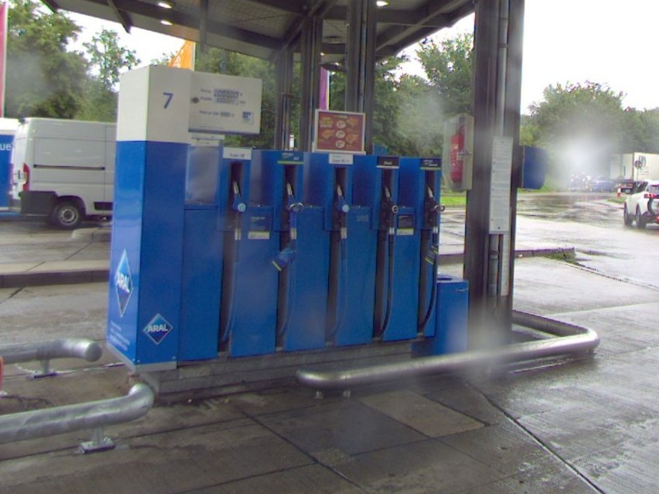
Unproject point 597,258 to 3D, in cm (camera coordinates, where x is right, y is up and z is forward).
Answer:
(452, -19, 1261)

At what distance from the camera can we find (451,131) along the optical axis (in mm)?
6188

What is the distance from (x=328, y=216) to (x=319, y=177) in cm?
27

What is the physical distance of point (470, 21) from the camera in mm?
6095

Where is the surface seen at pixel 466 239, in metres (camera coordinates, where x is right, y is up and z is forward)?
(1.17, 0.06, 6.39)

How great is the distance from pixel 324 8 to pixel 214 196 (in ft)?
45.3

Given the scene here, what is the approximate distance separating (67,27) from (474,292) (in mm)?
41774

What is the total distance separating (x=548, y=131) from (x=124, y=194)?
73.3 meters

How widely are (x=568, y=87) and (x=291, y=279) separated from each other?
7356 centimetres

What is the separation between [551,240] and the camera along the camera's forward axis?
13779mm

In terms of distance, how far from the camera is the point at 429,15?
19330 mm

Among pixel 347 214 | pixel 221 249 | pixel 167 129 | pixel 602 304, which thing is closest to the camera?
pixel 167 129

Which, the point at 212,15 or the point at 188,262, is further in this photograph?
the point at 212,15

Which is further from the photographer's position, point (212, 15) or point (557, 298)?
point (212, 15)

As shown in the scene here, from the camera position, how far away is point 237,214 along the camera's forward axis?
16.2ft

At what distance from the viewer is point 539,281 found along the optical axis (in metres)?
9.79

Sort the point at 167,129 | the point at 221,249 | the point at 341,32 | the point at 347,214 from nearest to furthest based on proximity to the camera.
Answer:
the point at 167,129 < the point at 221,249 < the point at 347,214 < the point at 341,32

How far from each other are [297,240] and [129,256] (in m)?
1.12

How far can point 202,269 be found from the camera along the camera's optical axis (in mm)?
4891

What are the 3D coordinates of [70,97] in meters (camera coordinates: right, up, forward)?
(-14.43, 8.06, 42.34)

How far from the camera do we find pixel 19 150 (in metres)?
16.8

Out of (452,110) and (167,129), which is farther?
(452,110)

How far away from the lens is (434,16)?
1936 cm
